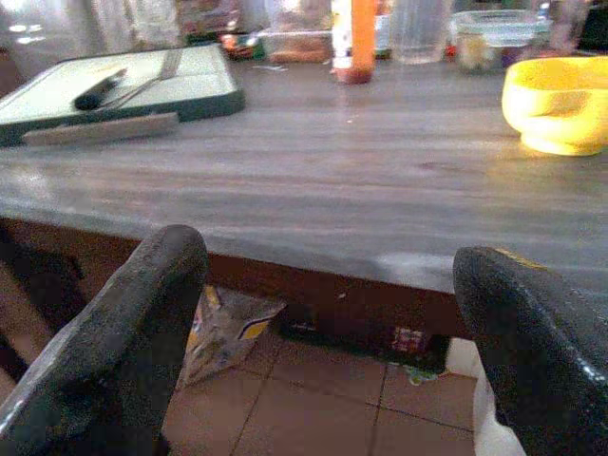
Operator: is the camera less than 5in away from the point at (576,253)
Return a boolean.
Robot: False
Operator: I'm trying to figure out how much farther back the point at (450,105) is than the point at (541,143). Any idea?
Robot: 4.4in.
Operator: So is the point at (510,106) further from the camera than 20in, would you say? Return a boolean.
Robot: False
Operator: the depth at the point at (594,169)?
Robot: 10.9in.
Operator: How far back from the lens is the point at (263,253)?
Robot: 9.5in.
